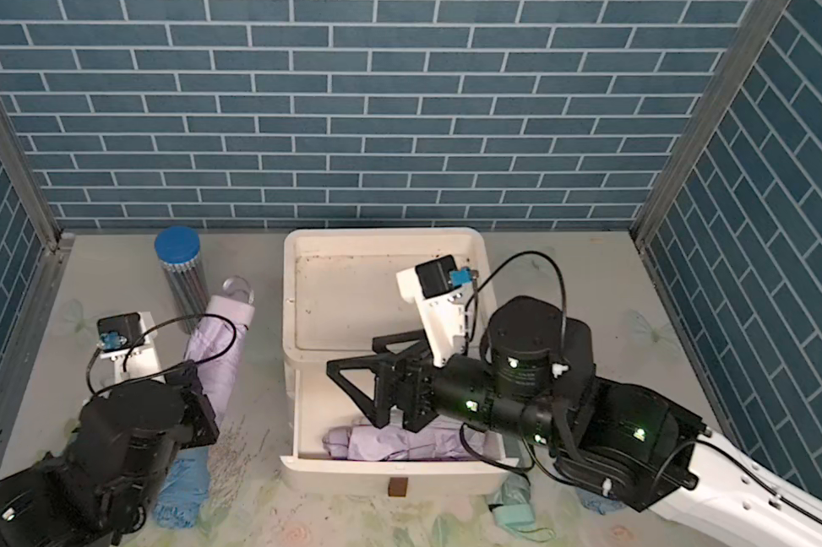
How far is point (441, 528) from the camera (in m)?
0.872
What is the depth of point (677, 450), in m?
0.446
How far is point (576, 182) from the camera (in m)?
1.185
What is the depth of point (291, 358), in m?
0.758
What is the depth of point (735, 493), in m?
0.431
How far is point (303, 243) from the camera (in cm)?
84.7
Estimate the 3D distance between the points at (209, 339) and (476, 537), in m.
0.478
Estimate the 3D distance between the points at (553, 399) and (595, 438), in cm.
4.1
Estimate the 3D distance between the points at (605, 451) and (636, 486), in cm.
3.4
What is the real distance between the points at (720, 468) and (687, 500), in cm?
3.4
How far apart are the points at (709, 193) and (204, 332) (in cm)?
91.6
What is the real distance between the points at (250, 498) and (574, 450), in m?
0.554
